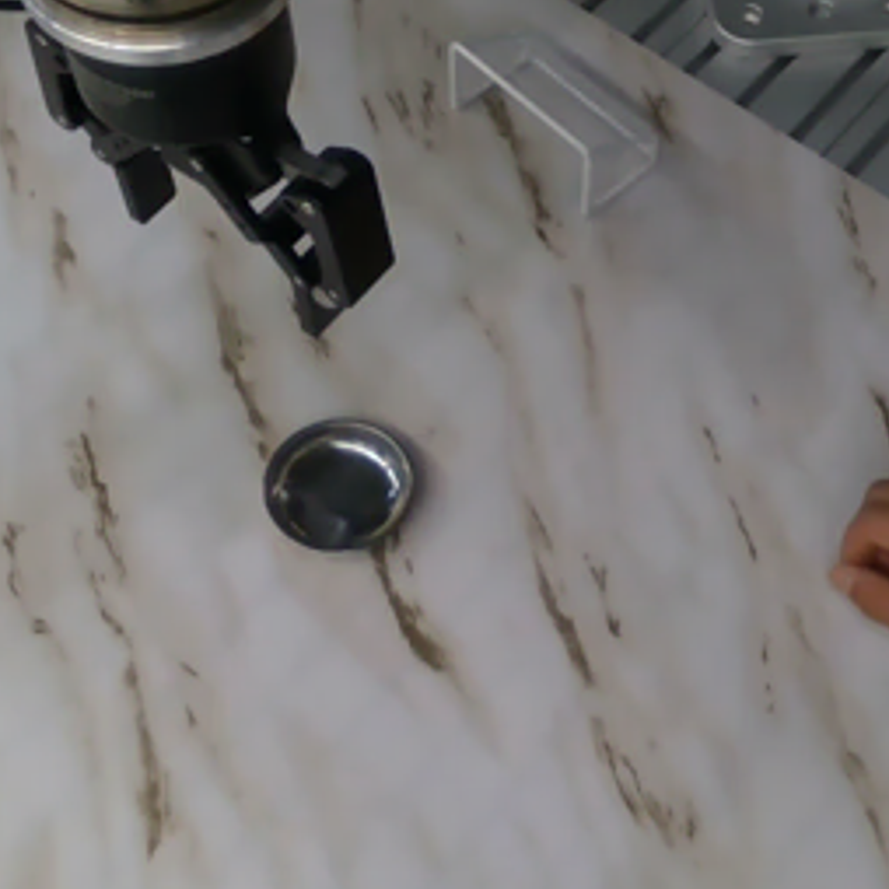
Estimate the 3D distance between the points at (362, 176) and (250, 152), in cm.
3.8
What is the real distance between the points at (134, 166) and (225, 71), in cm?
13.6
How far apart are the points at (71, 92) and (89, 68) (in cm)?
9.8
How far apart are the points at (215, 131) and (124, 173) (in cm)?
11.4
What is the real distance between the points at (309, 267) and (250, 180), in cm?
4.2
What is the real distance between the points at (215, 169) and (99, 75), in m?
0.06
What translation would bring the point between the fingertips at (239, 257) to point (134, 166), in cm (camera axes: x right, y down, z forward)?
-3.8, -3.4, -1.6
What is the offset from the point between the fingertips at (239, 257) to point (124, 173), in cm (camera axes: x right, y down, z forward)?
-4.2, -3.1, -1.9
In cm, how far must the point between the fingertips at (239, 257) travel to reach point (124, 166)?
5.7
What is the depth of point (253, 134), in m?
0.54
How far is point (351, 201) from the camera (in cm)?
55.3
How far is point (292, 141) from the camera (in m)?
0.55
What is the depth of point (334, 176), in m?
0.54
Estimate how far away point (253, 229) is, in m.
0.57
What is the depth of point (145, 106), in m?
0.52
